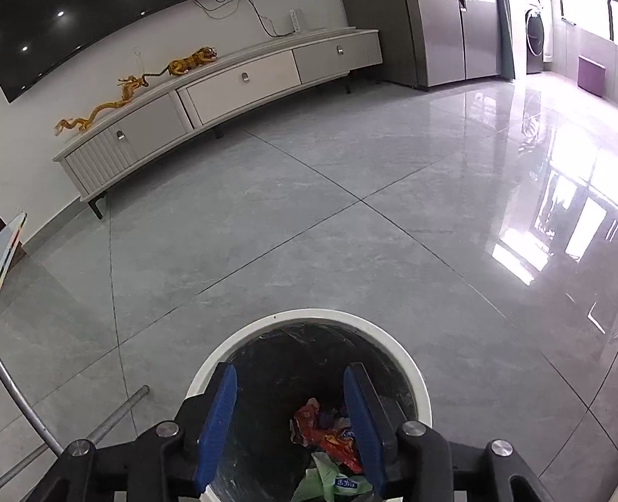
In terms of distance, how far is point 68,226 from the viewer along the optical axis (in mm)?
1330

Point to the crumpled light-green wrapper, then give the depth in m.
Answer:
[318,482], 0.303 m

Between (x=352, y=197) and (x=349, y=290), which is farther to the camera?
(x=352, y=197)

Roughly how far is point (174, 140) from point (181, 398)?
1176mm

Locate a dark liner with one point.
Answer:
[393,387]

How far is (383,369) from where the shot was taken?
0.293 m

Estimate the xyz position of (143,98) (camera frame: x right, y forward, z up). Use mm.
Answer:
(-707, 1098, 708)

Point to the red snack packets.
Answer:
(324, 435)

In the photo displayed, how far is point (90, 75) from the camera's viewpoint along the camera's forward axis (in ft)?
3.438

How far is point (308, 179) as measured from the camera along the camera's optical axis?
1.016 meters

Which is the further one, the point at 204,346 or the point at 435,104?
the point at 435,104

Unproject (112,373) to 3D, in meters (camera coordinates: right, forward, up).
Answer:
(-0.504, 0.620, -0.299)

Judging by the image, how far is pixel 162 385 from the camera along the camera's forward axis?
578mm

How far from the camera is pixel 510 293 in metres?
0.575

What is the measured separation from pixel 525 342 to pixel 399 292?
301 mm

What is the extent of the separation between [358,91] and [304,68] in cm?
37.8

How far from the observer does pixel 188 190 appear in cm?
116.4

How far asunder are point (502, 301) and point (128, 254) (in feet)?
3.710

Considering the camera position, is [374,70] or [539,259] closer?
[539,259]

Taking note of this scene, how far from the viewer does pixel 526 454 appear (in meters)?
0.342
